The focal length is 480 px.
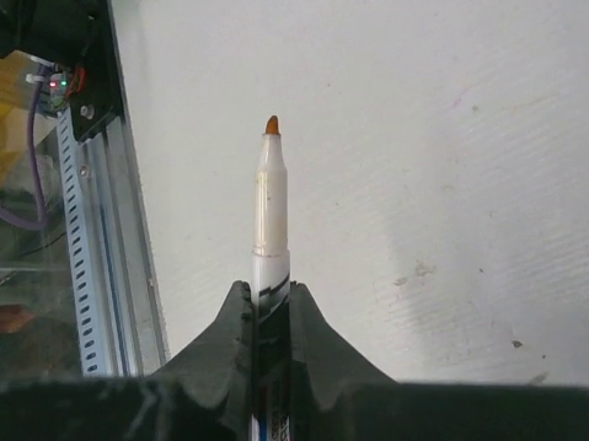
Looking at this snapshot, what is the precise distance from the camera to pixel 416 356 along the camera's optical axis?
0.235 metres

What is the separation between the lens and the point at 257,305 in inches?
4.67

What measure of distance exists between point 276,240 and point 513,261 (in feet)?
0.430

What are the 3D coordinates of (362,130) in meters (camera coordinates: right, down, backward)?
(0.037, -0.050, -0.268)

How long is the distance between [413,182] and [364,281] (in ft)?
0.191

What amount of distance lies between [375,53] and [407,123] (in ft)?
0.154

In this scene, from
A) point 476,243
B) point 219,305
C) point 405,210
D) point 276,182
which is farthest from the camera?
point 219,305

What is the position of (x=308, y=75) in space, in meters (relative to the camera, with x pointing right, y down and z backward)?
(0.008, -0.088, -0.296)

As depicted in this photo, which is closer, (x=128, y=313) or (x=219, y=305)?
(x=219, y=305)

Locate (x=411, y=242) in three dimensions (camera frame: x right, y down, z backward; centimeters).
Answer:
(5.9, 1.1, -24.3)

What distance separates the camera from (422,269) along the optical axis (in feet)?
0.783

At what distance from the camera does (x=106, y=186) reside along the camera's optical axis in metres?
0.423

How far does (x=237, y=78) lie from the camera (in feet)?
1.091

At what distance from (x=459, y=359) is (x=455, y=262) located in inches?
1.78

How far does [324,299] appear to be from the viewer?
0.890 ft

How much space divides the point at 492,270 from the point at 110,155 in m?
0.337

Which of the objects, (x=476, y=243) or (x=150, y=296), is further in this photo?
(x=150, y=296)

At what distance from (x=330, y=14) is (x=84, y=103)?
0.882 feet

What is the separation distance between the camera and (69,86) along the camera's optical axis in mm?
455

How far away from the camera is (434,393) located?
34mm

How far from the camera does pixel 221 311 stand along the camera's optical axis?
11.5 cm

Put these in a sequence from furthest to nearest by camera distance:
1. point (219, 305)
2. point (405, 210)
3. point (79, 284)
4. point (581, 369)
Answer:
point (79, 284), point (219, 305), point (405, 210), point (581, 369)

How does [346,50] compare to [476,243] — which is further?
[346,50]
